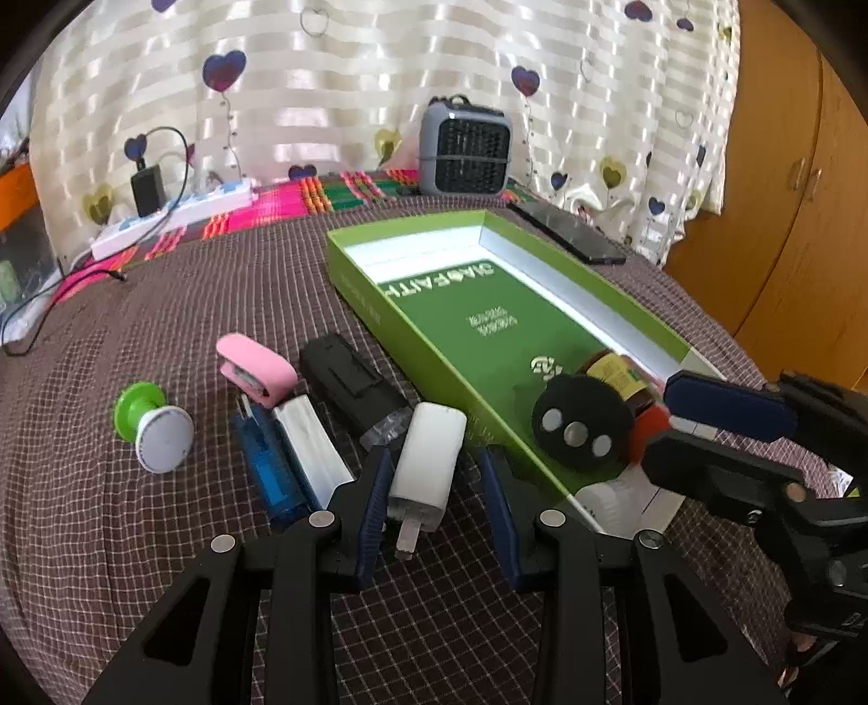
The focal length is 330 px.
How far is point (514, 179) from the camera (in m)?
0.55
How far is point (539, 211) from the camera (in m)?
0.39
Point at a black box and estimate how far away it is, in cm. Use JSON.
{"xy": [353, 388], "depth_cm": 13.9}
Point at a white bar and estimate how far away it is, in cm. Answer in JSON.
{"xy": [312, 450], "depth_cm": 13.1}
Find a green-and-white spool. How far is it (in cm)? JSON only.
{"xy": [155, 426], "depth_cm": 10.3}
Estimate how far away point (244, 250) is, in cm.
26.0
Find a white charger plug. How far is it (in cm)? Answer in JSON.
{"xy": [426, 461], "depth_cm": 11.0}
